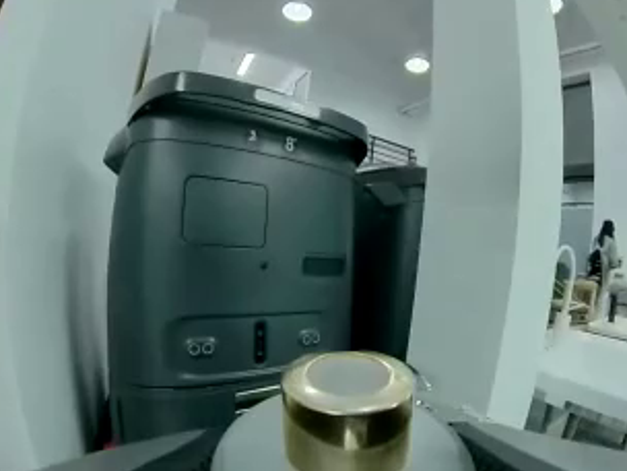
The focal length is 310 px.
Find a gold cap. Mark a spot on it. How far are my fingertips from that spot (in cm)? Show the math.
Where the fingertips would meet: pixel (366, 423), depth ≈ 11.0 cm
Gold cap: pixel (343, 401), depth ≈ 7.2 cm
Forward = object depth − fingertip depth = 7.2 − 11.0 = -3.8 cm
Right of the fingertips ≈ -0.8 cm
Down from the fingertips ≈ -2.4 cm
Distance = √(forward² + right² + down²) = √((-3.8)² + (-0.8)² + (-2.4)²) = 4.6 cm
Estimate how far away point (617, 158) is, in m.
3.863
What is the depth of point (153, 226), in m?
0.492
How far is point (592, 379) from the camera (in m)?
0.641
